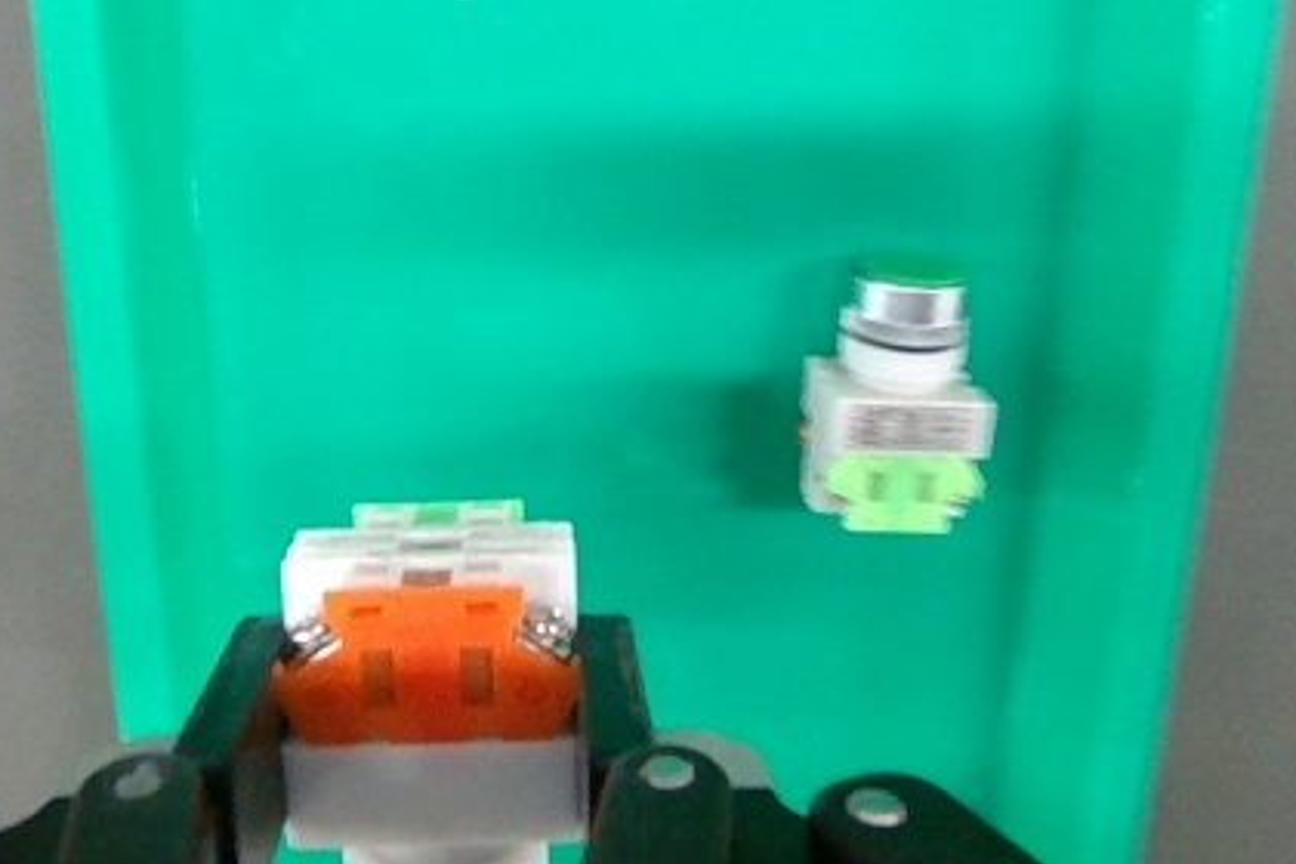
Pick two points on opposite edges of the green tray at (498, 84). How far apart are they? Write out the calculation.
Actual size ≈ 26.5 cm
Opposite edges: (54, 158), (1225, 337)
Size in the image = sqrt((1225 - 54)^2 + (337 - 158)^2) = 1185 px
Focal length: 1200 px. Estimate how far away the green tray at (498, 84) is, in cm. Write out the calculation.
Distance from the camera = focal length * actual size / size in the image = 1200 * 26.5 / 1185 = 26.8 cm
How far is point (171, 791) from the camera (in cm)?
11.6
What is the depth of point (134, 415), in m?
0.28
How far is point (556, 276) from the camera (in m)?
0.29
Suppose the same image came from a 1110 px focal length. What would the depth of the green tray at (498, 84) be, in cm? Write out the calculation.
Distance from the camera = focal length * actual size / size in the image = 1110 * 26.5 / 1185 = 24.8 cm
